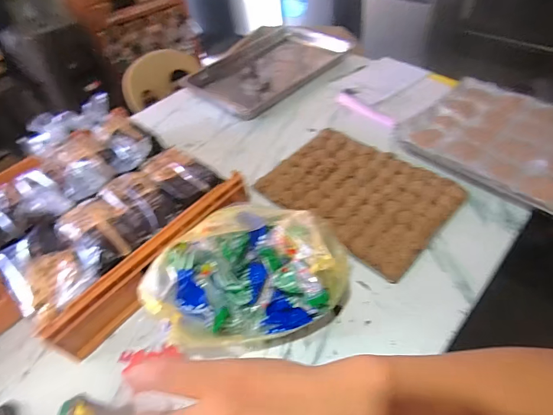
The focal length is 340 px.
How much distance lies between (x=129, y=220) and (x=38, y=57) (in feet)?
4.779

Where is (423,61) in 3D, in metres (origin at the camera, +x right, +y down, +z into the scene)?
(0.968, -0.956, 2.155)

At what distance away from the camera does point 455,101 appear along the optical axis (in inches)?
36.69

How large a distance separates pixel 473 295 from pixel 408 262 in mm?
135

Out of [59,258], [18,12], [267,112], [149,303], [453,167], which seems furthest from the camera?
[18,12]

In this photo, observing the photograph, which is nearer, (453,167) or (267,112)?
(453,167)

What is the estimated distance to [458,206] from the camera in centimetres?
75.4

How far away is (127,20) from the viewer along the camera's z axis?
6.645 ft

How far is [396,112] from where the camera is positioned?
1.029 m

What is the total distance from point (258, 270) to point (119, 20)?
2.033 meters

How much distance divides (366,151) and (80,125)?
0.805 m

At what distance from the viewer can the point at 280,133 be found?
1.071m

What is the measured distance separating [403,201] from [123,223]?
24.68 inches

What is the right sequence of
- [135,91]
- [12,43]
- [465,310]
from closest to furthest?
[465,310]
[135,91]
[12,43]

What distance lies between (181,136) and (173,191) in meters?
0.403

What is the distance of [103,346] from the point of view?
692 millimetres

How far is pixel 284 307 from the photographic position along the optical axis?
0.586 metres

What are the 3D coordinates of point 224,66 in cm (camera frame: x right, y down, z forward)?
(-21.1, -58.4, 140.8)

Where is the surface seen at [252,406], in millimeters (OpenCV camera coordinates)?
(-10, 89, 151)

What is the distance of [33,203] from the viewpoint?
0.746 meters

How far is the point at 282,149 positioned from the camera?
1.001 metres

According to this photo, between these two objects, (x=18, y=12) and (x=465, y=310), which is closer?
(x=465, y=310)

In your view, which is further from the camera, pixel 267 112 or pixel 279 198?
pixel 267 112
